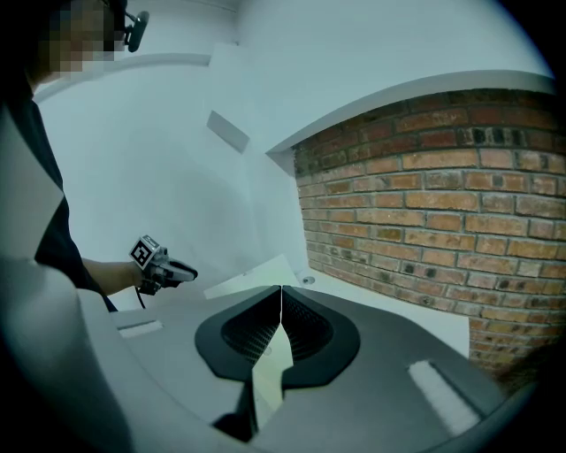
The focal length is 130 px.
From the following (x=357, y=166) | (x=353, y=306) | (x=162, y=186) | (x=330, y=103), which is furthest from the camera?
(x=162, y=186)

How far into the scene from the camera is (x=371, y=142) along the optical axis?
353 mm

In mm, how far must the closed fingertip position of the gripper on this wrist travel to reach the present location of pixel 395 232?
466

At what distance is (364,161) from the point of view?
0.395 m

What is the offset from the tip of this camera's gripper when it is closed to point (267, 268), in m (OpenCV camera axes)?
(-0.050, 0.117, 0.359)

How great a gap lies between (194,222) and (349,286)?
31.24 inches

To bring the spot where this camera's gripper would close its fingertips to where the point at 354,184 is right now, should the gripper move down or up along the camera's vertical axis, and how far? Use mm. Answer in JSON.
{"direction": "up", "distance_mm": 192}

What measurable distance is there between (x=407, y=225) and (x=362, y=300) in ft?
1.114

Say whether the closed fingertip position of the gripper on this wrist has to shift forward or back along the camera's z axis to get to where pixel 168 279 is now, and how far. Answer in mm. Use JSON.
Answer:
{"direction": "forward", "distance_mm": 177}

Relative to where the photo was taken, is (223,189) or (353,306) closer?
(353,306)

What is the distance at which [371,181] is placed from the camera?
0.397 meters

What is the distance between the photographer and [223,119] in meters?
0.466

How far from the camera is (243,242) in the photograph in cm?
70.7

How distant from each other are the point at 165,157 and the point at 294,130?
23.15 inches

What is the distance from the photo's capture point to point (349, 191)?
473 millimetres

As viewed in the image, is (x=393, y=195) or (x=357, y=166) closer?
(x=393, y=195)

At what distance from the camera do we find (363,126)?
35.3 cm

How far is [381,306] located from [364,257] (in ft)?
0.683

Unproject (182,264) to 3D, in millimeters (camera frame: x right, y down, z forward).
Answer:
(-330, 139, 365)

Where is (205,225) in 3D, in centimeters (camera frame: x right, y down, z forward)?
(-38.1, 1.6, 59.7)

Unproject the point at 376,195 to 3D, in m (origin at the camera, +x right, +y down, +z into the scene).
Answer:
(0.318, -0.092, 0.396)

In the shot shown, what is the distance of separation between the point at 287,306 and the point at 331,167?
0.539 meters

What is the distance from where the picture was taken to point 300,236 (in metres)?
0.734

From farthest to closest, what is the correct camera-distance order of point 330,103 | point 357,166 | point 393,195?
1. point 357,166
2. point 393,195
3. point 330,103

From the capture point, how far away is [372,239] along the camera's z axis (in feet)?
1.447

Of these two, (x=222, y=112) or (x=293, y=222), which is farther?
(x=293, y=222)

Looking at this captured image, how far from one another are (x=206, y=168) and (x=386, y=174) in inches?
29.59
